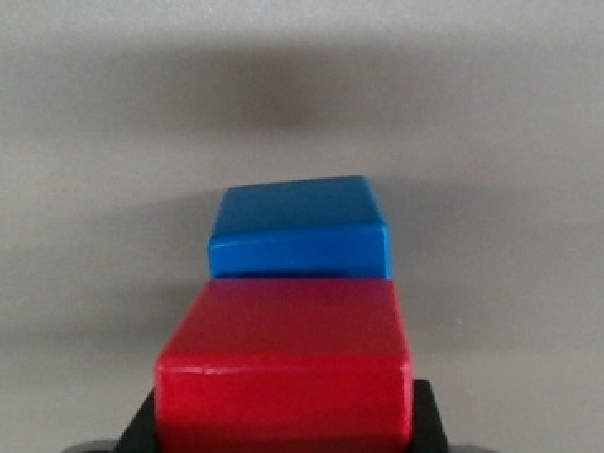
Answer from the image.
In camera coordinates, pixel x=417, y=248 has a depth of 23 cm.
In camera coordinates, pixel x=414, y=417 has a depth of 14 cm.
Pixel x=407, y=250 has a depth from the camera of 23 cm.
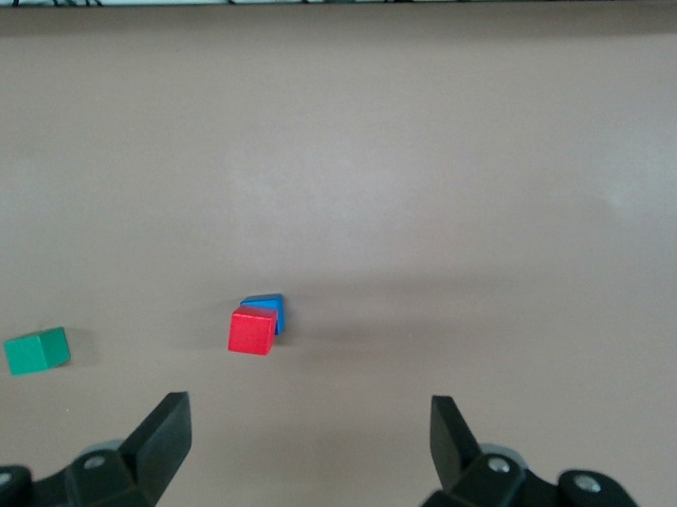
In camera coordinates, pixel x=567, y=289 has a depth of 59 cm.
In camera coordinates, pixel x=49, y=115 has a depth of 57 cm.
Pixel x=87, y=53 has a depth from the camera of 56 cm.
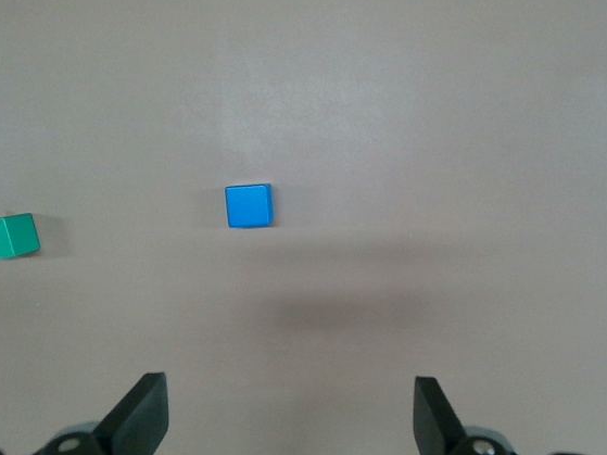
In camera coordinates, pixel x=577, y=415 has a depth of 58 cm.
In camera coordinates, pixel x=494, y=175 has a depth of 54 cm.
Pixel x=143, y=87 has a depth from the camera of 54 cm.
